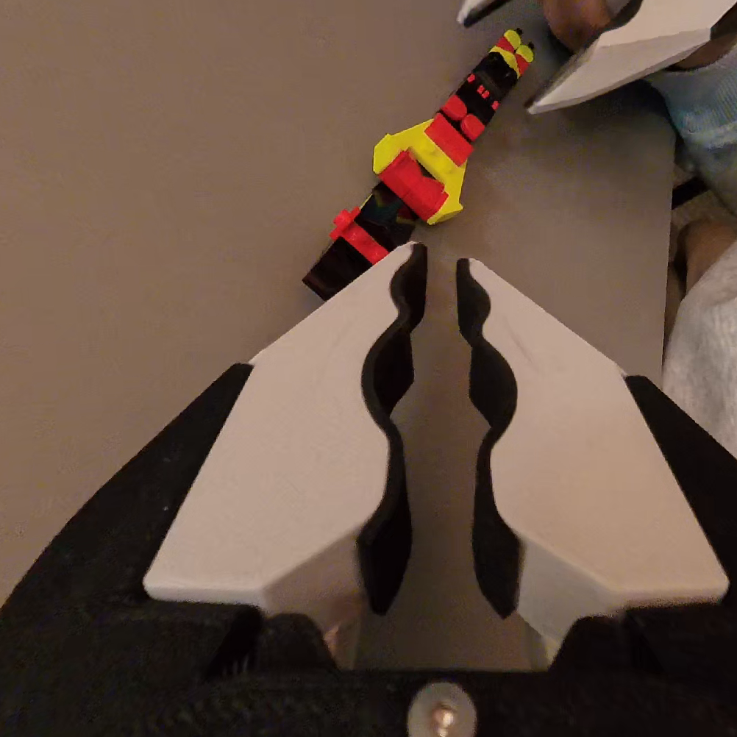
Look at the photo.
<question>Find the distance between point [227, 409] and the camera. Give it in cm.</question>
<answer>Around 9.3 centimetres.</answer>
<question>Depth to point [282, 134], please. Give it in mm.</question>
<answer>That's 173 millimetres.</answer>
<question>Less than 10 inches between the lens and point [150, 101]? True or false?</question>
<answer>True</answer>
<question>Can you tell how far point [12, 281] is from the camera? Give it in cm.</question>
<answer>It's 12.8 centimetres away.</answer>
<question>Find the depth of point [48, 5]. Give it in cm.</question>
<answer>Roughly 14.8 centimetres from the viewpoint.</answer>
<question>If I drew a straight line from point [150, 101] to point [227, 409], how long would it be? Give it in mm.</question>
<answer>I get 103 millimetres.</answer>
